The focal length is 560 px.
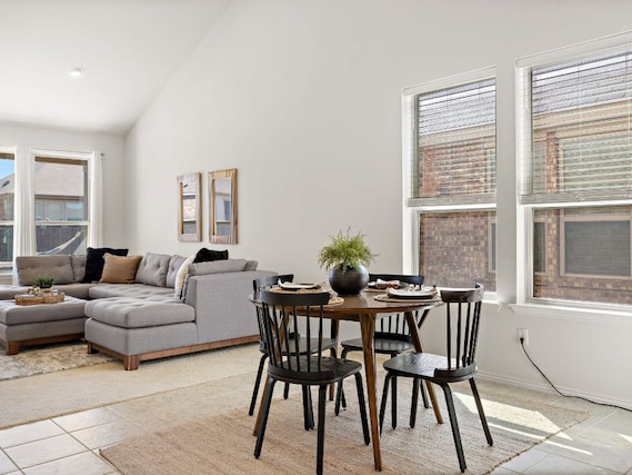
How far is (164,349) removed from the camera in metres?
4.61

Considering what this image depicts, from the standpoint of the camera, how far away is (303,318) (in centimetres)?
559

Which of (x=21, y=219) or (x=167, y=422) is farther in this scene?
(x=21, y=219)

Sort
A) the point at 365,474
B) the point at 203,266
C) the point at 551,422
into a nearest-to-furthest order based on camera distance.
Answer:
the point at 365,474 < the point at 551,422 < the point at 203,266

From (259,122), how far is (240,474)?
4234mm

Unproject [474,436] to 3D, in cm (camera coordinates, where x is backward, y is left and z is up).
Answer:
(-295, -84, -105)

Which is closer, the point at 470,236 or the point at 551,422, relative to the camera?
the point at 551,422

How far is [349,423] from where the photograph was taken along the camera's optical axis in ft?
10.4

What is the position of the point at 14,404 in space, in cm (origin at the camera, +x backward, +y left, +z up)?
(-352, 191, -106)

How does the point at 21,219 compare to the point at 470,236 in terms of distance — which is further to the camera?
the point at 21,219

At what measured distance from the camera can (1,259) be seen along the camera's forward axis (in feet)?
24.6

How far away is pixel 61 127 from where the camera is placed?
790cm

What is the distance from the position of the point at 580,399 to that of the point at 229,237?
412 cm

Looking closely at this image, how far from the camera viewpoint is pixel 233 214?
640cm

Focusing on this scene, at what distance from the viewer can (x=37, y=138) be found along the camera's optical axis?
776 centimetres

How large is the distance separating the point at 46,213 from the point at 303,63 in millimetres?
4658

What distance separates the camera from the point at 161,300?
4984 millimetres

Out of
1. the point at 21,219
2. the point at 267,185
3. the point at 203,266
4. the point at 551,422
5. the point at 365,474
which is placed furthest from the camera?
the point at 21,219

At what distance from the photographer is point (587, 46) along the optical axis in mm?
3512

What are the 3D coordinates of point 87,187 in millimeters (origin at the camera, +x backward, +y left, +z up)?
(-8383, 3463, 756)

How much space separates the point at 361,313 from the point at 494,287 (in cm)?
187

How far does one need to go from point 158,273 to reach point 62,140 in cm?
295

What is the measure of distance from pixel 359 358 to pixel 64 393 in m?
2.25
